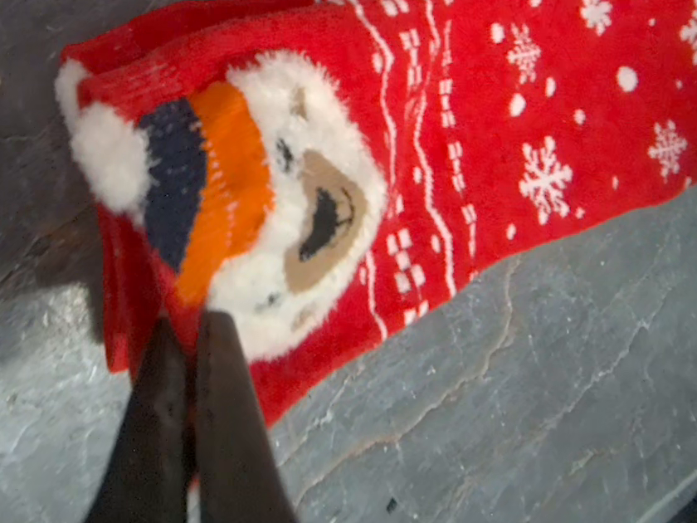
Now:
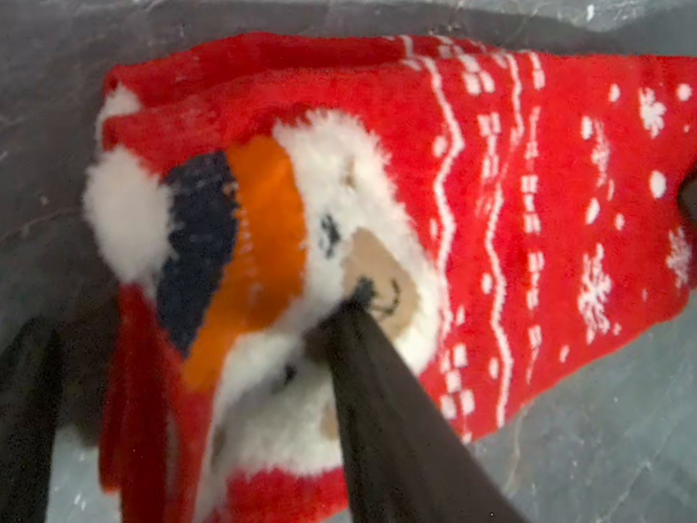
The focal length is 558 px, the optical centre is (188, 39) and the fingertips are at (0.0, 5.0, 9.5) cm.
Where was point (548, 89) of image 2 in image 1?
[456, 3]
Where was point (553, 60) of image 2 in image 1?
out of view
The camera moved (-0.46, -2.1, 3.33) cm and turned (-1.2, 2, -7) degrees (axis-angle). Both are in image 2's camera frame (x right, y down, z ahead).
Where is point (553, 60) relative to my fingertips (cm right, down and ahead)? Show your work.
Match in image 1: out of view, so can't triangulate
Depth ≈ 13.0 cm
Right of the camera = (x − centre x) × depth ÷ focal length = (553 − 188) × 13.0 ÷ 558 = 8.5 cm
Down from the camera = (y − centre y) × depth ÷ focal length = (60 − 39) × 13.0 ÷ 558 = 0.5 cm
Offset = (right, down, depth) − fingertips = (8.5, 0.5, 13.0) − (0.0, 5.0, 9.5) = (8.5, -4.5, 3.5) cm
Between the fingers? no
